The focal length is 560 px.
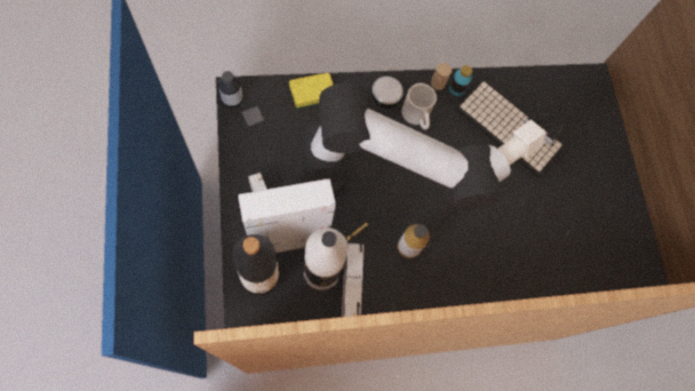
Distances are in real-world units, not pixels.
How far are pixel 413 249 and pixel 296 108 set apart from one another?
510 millimetres

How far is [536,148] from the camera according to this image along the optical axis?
126.9 centimetres

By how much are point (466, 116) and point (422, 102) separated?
13.0 centimetres

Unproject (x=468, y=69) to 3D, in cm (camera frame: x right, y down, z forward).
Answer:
(32.6, -34.1, 152.5)

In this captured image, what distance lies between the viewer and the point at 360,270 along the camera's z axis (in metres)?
1.31

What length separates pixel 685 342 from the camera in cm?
220.6

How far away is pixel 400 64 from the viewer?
2.53 metres

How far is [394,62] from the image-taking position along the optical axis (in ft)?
8.31

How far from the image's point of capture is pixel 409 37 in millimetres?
2585

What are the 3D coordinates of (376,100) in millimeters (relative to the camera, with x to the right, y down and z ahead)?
(80, -261, 1550)

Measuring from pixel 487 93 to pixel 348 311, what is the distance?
754mm

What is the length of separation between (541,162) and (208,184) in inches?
51.27

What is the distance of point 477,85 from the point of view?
1608 millimetres

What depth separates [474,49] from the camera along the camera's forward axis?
8.513ft

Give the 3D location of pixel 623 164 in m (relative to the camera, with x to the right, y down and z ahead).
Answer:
(0.782, -0.089, 1.579)

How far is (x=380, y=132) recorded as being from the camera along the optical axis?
117.5 centimetres

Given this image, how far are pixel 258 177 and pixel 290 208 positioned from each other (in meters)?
0.29

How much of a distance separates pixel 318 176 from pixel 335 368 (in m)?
0.98
